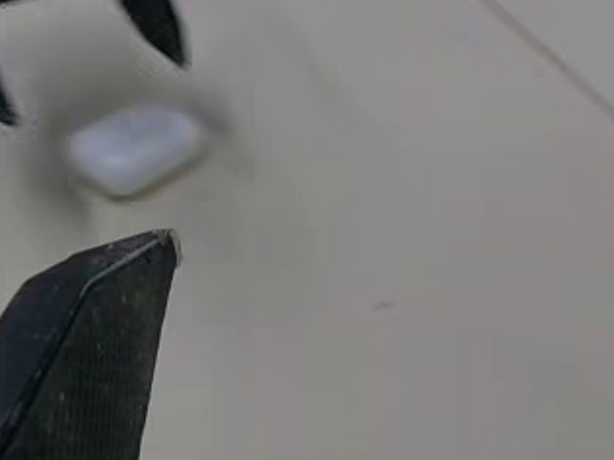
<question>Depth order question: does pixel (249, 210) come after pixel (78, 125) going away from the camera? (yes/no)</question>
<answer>No.</answer>
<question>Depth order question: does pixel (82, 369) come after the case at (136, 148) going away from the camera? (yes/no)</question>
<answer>No.</answer>
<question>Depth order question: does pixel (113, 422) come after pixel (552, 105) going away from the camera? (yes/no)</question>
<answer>No.</answer>
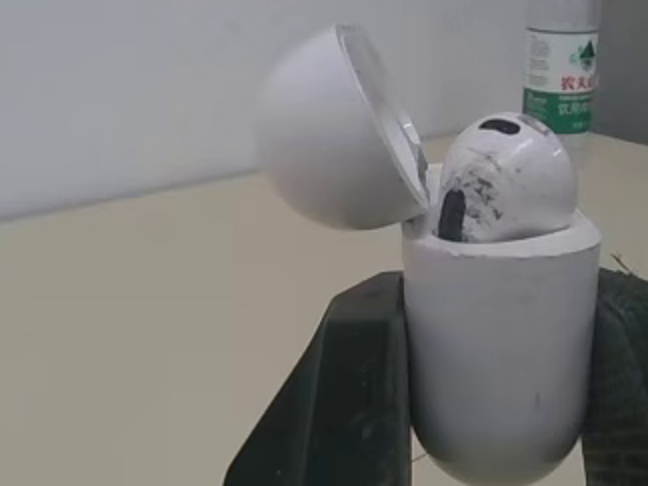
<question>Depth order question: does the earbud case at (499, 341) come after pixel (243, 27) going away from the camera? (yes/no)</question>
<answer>No.</answer>
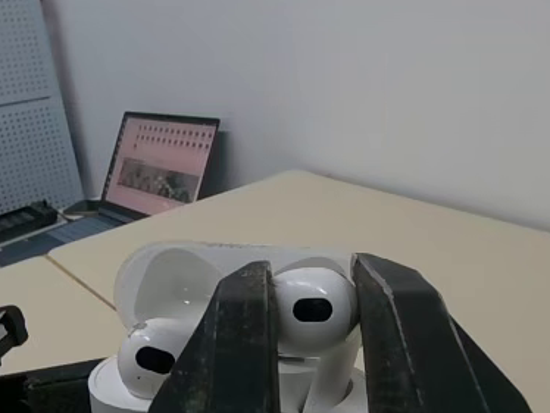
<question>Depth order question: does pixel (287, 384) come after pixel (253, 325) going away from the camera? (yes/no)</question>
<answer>Yes.</answer>
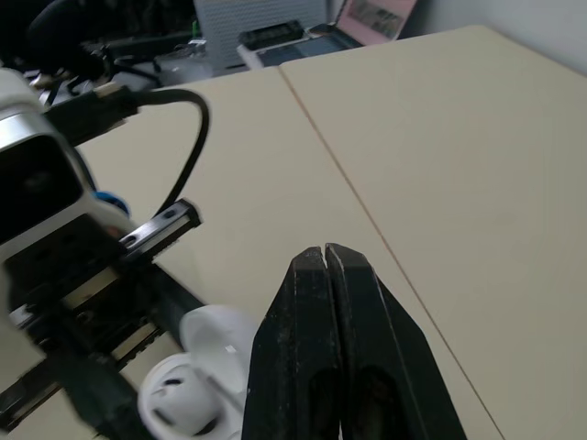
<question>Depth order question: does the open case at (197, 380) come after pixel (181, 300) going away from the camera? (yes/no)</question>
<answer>No.</answer>
